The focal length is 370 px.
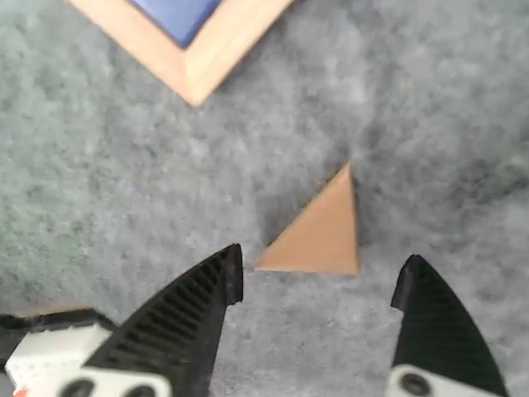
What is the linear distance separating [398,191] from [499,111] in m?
0.032

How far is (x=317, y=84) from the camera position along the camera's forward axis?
96 mm

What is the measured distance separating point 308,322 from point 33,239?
0.113 m

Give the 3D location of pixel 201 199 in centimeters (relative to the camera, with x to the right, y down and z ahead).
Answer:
(-1.9, 0.2, 12.3)

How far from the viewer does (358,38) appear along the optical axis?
0.089 meters

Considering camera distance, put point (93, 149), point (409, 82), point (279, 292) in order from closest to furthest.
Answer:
point (409, 82) < point (93, 149) < point (279, 292)

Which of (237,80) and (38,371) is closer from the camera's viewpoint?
(237,80)

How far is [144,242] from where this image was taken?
0.138m

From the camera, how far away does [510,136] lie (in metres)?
0.098

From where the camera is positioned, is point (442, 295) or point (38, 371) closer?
point (442, 295)

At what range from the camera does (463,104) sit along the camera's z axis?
9.5 cm

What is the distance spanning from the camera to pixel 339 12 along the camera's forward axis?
86mm

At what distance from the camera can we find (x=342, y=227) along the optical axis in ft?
0.365

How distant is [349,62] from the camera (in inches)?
3.62

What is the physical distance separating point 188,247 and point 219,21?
0.081 metres

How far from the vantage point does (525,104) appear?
93mm

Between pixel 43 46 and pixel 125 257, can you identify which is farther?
pixel 125 257

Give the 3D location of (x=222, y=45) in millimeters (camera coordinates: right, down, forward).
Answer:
(-8, -34, 85)

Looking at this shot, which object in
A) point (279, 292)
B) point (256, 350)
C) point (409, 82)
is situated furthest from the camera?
point (256, 350)

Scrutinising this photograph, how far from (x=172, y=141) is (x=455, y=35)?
0.078 metres

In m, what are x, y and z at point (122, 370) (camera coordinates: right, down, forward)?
(-0.028, 0.036, 0.076)

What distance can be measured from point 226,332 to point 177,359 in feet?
0.281

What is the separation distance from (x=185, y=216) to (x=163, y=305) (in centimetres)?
3.7
